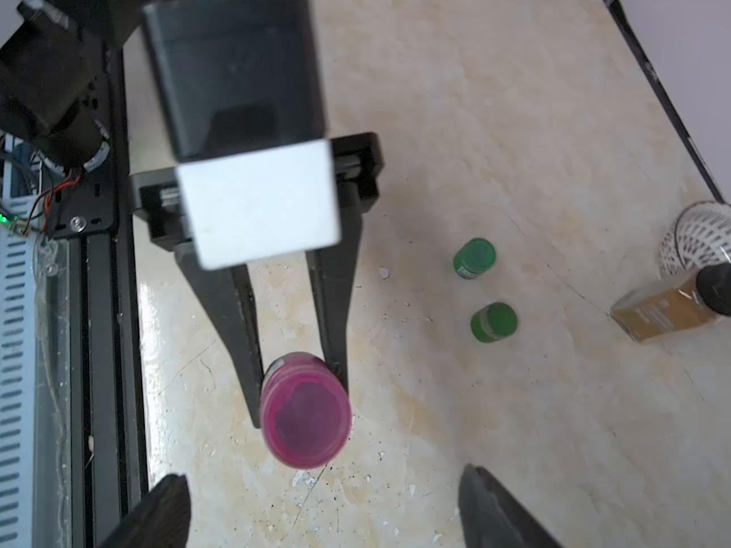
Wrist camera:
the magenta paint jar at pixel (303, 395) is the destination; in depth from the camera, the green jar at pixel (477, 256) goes closer
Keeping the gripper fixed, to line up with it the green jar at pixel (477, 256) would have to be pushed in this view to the left.
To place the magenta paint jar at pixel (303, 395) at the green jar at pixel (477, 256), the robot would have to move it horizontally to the right in the image.
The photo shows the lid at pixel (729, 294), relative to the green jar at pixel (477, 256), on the right.
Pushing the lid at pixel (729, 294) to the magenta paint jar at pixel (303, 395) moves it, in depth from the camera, closer
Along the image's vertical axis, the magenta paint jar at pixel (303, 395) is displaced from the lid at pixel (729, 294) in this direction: down.
